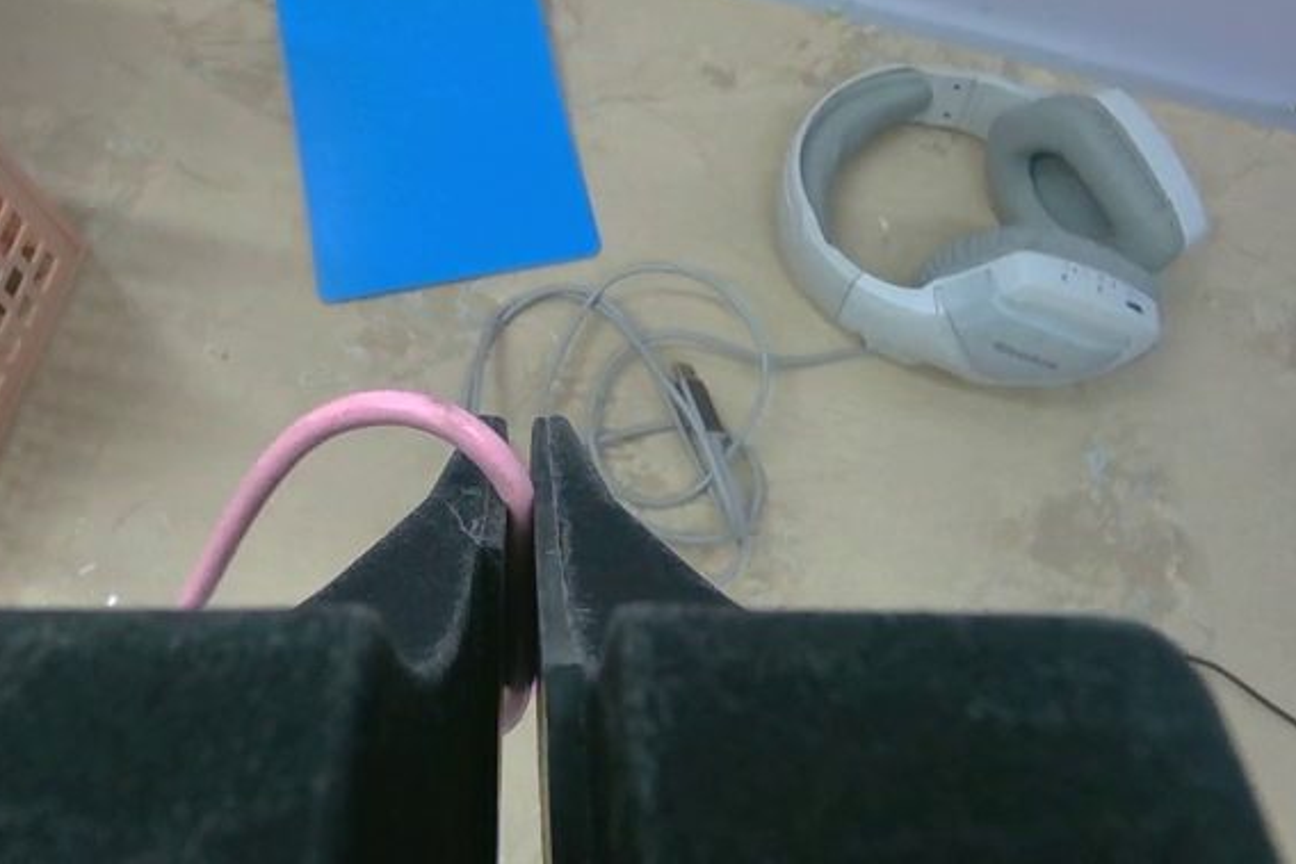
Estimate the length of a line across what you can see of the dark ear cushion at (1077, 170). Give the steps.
Real size: about 10.0 cm
Edge pixels: (988, 141), (1166, 199)
Size in pixels = sqrt((1166 - 988)^2 + (199 - 141)^2) = 187 px
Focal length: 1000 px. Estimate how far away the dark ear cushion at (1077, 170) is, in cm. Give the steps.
Depth = focal length * real size / size in pixels = 1000 * 10.0 / 187 = 53.5 cm
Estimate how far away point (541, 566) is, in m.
0.090
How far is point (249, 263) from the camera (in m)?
0.559
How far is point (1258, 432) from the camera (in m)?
0.535
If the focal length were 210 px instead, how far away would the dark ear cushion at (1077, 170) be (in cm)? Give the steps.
Depth = focal length * real size / size in pixels = 210 * 10.0 / 187 = 11.2 cm
